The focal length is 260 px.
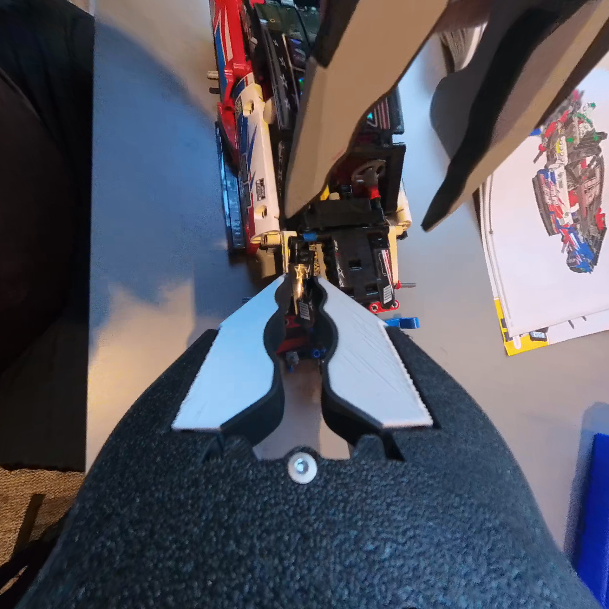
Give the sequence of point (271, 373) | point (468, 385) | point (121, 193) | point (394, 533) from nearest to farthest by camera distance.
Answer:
point (394, 533) → point (271, 373) → point (121, 193) → point (468, 385)

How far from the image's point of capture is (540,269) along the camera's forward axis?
25.2 centimetres

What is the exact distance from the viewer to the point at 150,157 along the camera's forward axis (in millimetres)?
179

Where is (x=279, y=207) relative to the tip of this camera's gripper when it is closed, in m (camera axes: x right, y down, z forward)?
(-0.014, -0.042, -0.004)

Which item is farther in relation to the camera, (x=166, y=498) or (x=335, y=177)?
(x=335, y=177)

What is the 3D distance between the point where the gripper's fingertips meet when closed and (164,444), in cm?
10.9

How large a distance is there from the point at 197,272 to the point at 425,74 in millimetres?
278

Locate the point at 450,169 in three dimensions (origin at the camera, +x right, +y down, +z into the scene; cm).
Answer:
(7.8, -7.2, 13.6)

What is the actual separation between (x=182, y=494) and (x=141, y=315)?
152 millimetres

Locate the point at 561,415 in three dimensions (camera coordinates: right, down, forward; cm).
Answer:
(24.7, 10.7, 24.5)

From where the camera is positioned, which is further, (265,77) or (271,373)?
(265,77)

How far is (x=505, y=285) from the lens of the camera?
242 millimetres

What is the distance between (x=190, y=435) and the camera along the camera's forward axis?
6.2 cm

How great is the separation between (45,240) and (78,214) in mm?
48

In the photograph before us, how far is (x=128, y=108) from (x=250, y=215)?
0.124 metres

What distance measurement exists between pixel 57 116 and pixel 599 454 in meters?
0.615

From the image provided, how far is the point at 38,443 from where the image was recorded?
0.230 m

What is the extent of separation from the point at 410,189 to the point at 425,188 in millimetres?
15

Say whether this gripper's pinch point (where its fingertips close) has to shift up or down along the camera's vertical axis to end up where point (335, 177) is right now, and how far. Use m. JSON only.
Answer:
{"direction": "up", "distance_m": 0.066}

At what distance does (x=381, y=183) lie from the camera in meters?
0.163

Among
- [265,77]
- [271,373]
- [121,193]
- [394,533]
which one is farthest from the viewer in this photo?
[121,193]

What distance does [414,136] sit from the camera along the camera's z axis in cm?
23.2

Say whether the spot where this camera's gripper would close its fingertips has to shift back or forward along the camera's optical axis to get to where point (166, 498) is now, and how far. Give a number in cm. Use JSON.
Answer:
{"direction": "back", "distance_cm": 10.6}

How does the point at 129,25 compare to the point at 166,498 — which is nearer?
the point at 166,498

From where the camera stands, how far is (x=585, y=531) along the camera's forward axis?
0.231 meters

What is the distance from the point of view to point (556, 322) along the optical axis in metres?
0.253

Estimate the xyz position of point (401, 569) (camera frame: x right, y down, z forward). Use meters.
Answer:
(0.015, 0.041, 0.040)
